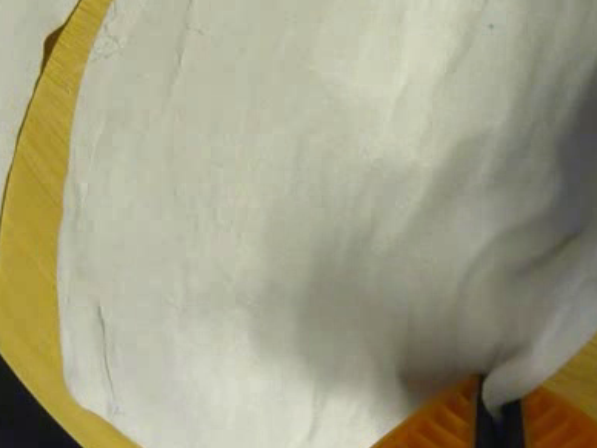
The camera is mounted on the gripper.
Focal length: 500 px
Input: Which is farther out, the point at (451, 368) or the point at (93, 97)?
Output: The point at (93, 97).
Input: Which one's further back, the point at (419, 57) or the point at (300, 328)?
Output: The point at (300, 328).
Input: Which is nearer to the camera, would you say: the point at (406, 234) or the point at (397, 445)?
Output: The point at (397, 445).
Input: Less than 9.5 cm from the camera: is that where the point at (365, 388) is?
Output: Nope.
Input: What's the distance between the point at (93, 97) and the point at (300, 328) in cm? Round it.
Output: 15 cm.
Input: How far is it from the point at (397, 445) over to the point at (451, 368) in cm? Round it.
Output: 4 cm.
